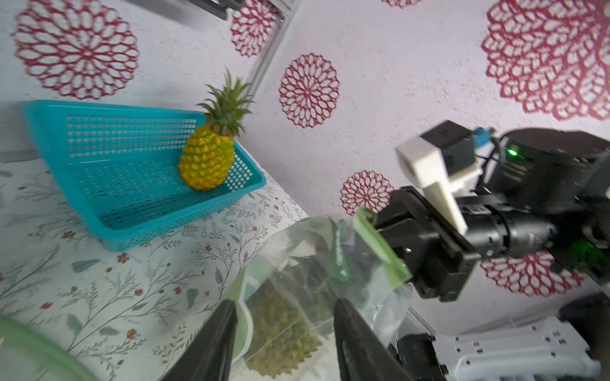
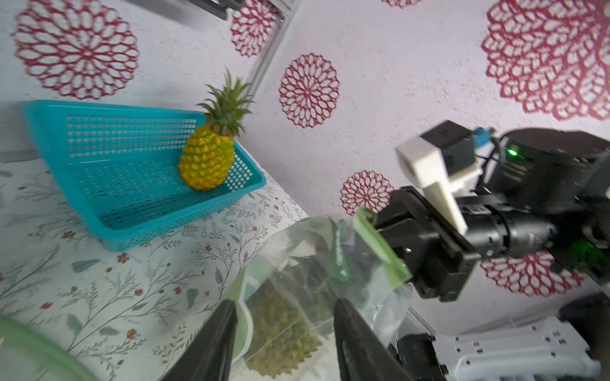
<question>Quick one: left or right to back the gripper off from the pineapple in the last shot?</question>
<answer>right</answer>
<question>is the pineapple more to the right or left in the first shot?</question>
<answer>left</answer>
